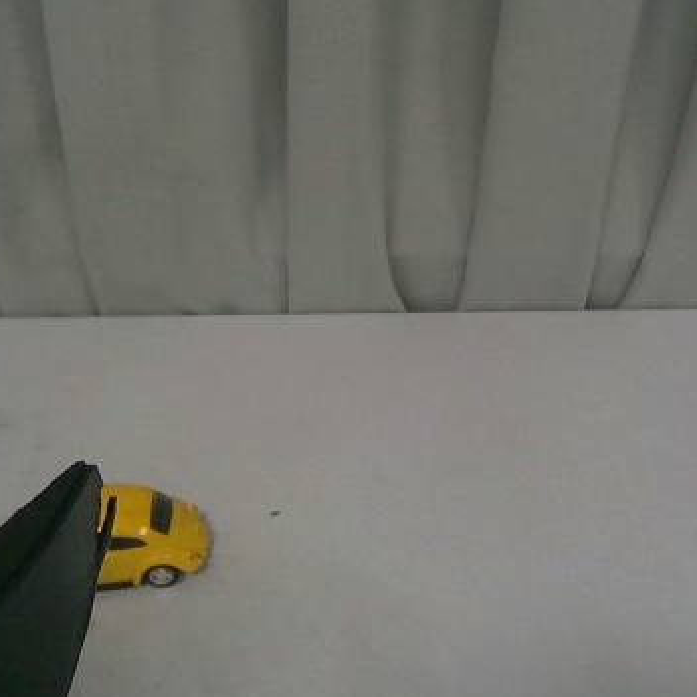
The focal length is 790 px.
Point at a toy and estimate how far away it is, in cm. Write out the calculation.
Pixel: (159, 543)
Edge pixels: (153, 490), (153, 585)
Apparent size = 585 − 490 = 95 px
Physical size ≈ 4.5 cm
Distance from the camera = focal length × physical size / apparent size = 790 × 4.5 / 95 = 37.4 cm
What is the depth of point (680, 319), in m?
0.592
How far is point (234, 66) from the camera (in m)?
0.446
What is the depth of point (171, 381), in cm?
53.8
